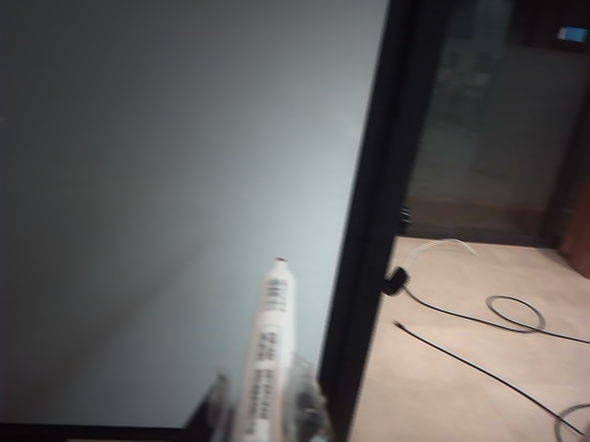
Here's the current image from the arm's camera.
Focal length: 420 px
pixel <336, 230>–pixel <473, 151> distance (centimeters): 236.3
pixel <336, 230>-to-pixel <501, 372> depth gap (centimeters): 128.8
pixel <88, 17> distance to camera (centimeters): 24.9
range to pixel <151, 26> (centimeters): 25.4
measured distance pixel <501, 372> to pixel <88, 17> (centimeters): 177.0
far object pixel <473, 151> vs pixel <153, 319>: pixel <473, 151>
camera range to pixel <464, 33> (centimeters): 221.2
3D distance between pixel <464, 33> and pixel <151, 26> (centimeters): 234.1
